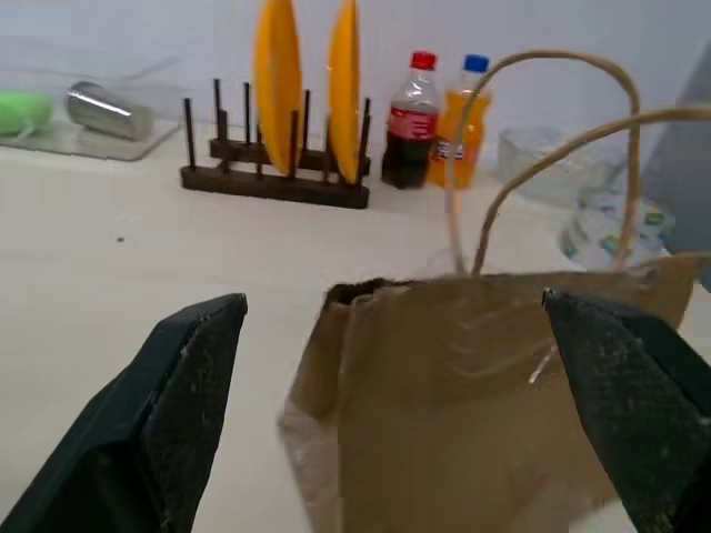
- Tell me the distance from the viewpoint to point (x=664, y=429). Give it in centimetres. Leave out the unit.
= 6.5
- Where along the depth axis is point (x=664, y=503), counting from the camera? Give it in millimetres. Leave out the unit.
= 66
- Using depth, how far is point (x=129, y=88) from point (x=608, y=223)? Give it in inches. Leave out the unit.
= 25.9
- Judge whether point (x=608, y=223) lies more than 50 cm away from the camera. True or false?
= False.
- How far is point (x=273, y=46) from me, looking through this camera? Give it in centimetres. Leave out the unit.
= 38.4
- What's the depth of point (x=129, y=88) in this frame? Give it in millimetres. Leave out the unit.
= 641
